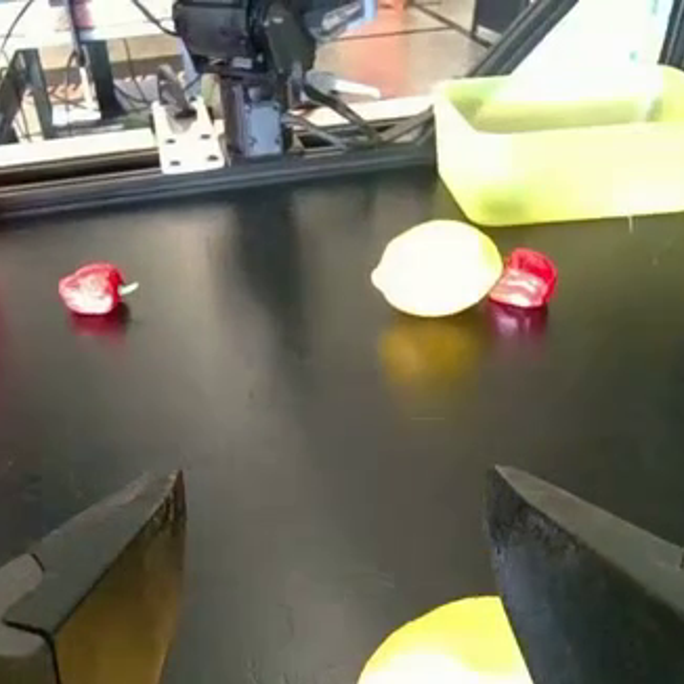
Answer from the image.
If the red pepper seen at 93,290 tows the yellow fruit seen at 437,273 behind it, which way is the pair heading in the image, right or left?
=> left
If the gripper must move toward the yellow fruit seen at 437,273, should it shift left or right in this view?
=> right
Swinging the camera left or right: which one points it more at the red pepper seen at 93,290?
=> left
